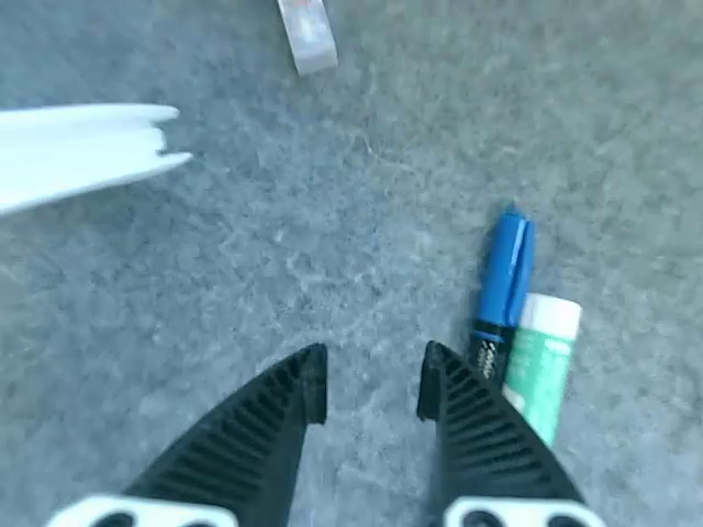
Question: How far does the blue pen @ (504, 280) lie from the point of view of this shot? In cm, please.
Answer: It's 17.3 centimetres away.

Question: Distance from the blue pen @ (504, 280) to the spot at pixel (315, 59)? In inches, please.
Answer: Roughly 4.2 inches in a straight line.

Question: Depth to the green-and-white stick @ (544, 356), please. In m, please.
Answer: About 0.168 metres from the camera.

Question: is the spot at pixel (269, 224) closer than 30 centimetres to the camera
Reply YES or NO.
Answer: YES.

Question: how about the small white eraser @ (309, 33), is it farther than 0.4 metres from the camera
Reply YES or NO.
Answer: NO.

